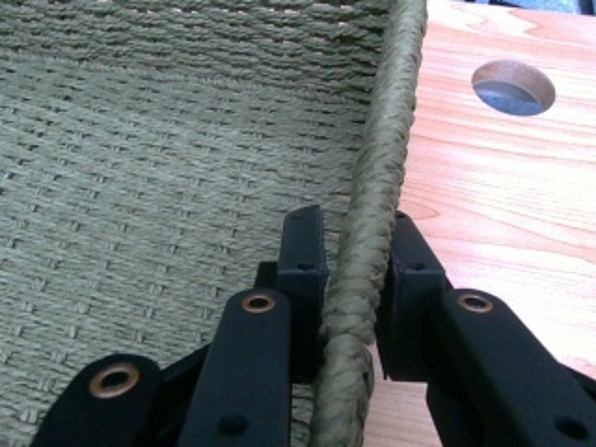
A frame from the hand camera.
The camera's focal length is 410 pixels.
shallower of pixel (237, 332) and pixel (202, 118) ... Pixel (237, 332)
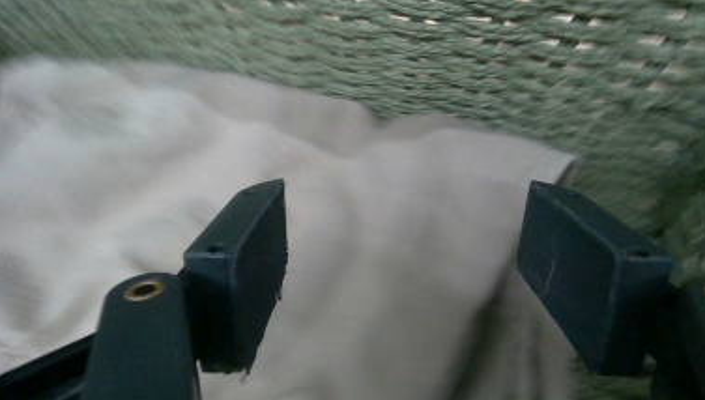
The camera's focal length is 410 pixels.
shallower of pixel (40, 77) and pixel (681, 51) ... Pixel (681, 51)
